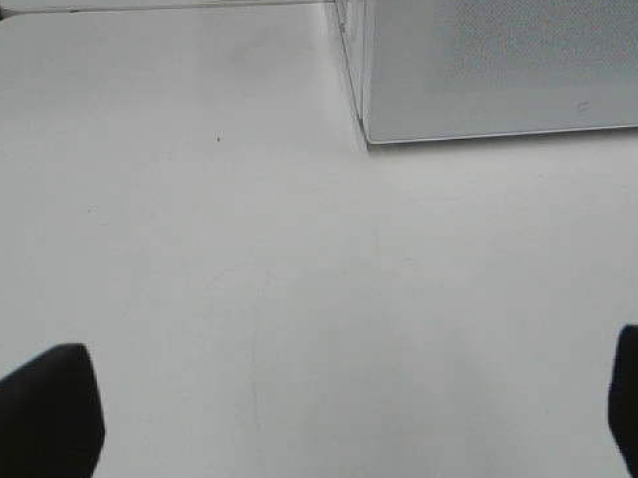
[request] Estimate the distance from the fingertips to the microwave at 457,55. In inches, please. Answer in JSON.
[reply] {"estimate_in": 15.6}
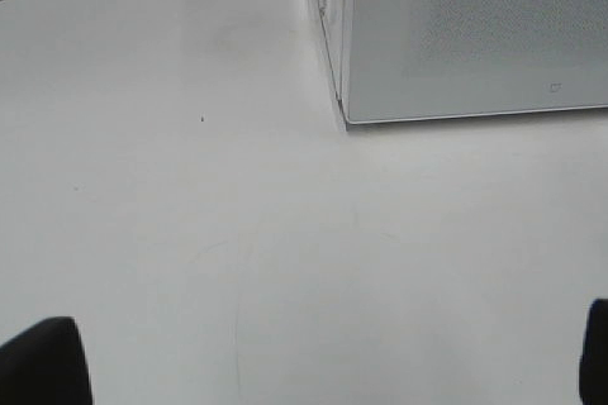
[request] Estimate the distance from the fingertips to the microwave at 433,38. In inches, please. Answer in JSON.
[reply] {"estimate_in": 15.6}
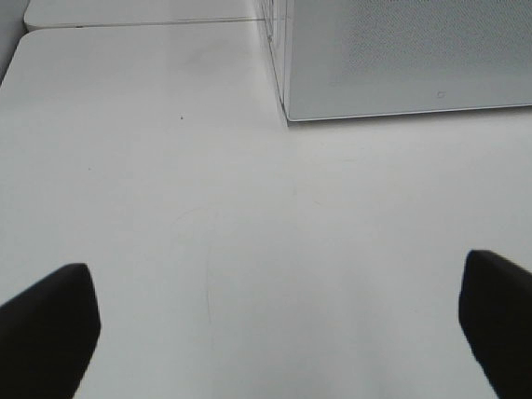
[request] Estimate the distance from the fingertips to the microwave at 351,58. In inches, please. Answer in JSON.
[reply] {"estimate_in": 15.8}
